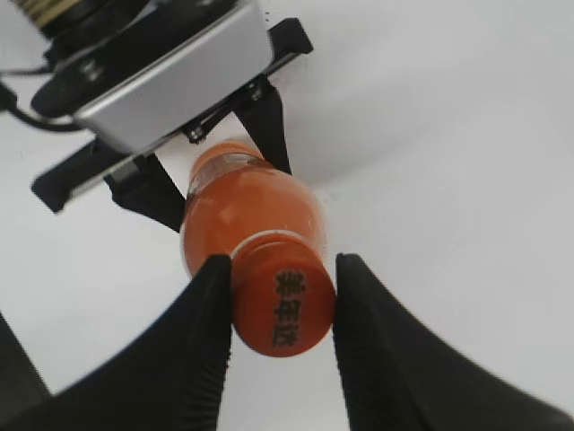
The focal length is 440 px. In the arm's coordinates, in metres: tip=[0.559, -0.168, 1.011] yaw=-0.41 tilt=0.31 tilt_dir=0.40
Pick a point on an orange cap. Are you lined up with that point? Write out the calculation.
Orange cap: pixel (282, 291)
Spot straight below the gripper: (284, 291)
Offset right in the picture ≈ -0.003 m
Offset up in the picture ≈ 0.005 m
Picture right, in the arm's axes = (cos(yaw), sin(yaw)) = (cos(-0.41), sin(-0.41)) = (0.917, -0.399)
Picture up, in the arm's axes = (-sin(yaw), cos(yaw)) = (0.399, 0.917)
Move = offset right × picture right + offset up × picture up = -0.003 × (0.917, -0.399) + 0.005 × (0.399, 0.917) = (-0.001, 0.006) m
Target = tip + move = (0.559, -0.168) + (-0.001, 0.006) = (0.558, -0.162) m
Distance to move = √((-0.001)² + 0.006²) = 0.006 m
Lined up (within 0.02 m)? 0.006 < 0.02, so yes
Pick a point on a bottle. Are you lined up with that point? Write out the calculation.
Bottle: pixel (249, 213)
Spot straight below the gripper: (284, 291)
Offset right in the picture ≈ -0.005 m
Offset up in the picture ≈ 0.016 m
Picture right, in the arm's axes = (cos(yaw), sin(yaw)) = (cos(-0.41), sin(-0.41)) = (0.917, -0.399)
Picture up, in the arm's axes = (-sin(yaw), cos(yaw)) = (0.399, 0.917)
Move = offset right × picture right + offset up × picture up = -0.005 × (0.917, -0.399) + 0.016 × (0.399, 0.917) = (0.002, 0.017) m
Target = tip + move = (0.559, -0.168) + (0.002, 0.017) = (0.561, -0.151) m
Distance to move = √(0.002² + 0.017²) = 0.017 m
Lined up (within 0.02 m)? 0.017 < 0.02, so yes
